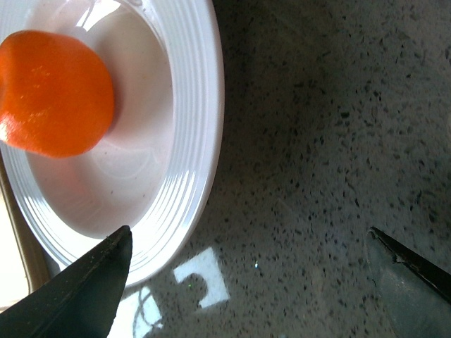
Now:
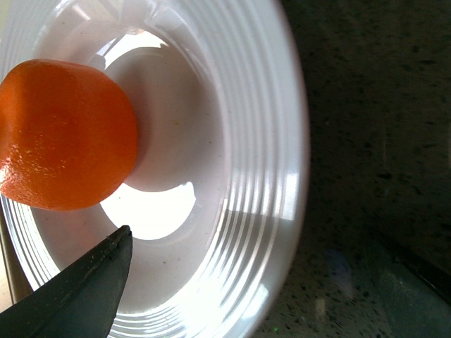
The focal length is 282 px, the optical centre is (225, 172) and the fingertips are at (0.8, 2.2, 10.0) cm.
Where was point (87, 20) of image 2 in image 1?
[66, 1]
